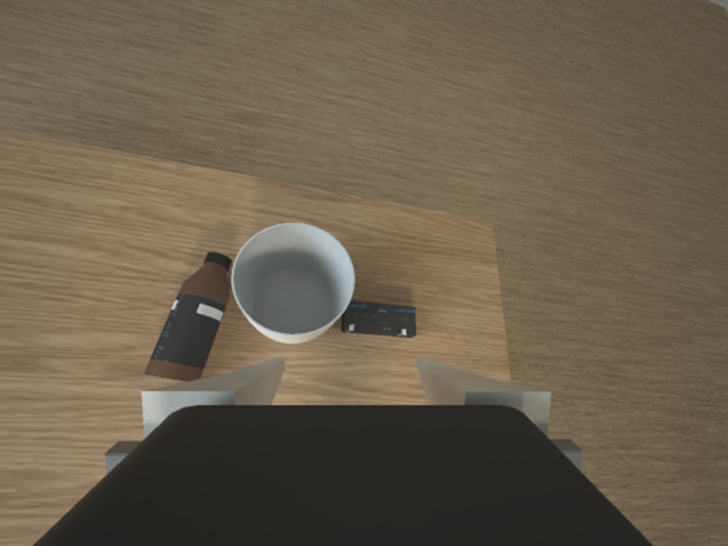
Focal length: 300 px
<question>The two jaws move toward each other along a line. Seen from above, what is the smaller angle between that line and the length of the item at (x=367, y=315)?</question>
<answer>Approximately 2°.</answer>
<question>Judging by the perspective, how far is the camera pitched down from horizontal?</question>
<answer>Approximately 65°.</answer>
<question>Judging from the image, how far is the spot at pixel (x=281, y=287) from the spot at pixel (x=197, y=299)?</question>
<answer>Approximately 4.1 inches.</answer>
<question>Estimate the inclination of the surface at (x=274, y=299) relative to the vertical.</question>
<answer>Approximately 90°.</answer>
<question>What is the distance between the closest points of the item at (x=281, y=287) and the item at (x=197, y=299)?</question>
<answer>Approximately 0.8 inches.</answer>
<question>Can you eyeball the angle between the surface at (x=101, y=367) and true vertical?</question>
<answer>Approximately 90°.</answer>
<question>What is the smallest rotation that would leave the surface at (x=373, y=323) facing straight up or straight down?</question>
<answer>Approximately 0°.</answer>
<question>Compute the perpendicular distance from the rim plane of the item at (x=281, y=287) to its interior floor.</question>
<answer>Approximately 4.3 inches.</answer>
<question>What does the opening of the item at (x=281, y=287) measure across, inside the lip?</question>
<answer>Approximately 4.6 inches.</answer>
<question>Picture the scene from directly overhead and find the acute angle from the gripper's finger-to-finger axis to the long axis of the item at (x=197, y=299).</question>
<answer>Approximately 80°.</answer>
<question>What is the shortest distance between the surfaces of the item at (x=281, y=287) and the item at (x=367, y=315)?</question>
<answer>Approximately 0.4 inches.</answer>
